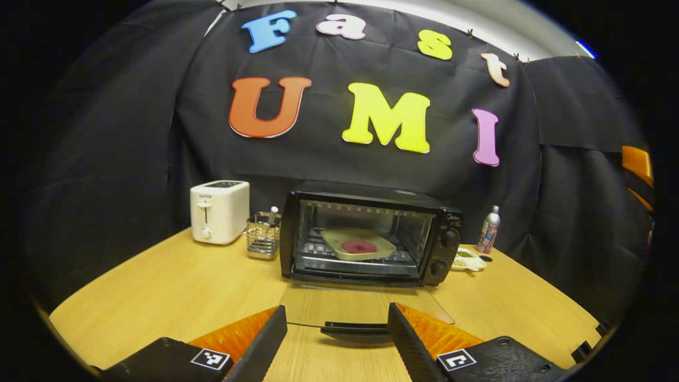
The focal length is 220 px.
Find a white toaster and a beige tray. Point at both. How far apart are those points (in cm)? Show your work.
White toaster: pixel (218, 197), depth ≈ 46.1 cm
Beige tray: pixel (335, 236), depth ≈ 50.3 cm
Offset in the image plane ≈ 30.1 cm
Depth offset = 50.3 − 46.1 = 4.2 cm
Distance = √(offset in the image plane² + depth offset²) = √(30.1² + 4.2²) = 30.4 cm
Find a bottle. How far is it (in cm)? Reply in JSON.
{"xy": [492, 220], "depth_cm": 58.1}
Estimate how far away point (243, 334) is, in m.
0.094
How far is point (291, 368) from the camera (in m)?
0.193
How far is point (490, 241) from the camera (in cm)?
59.6
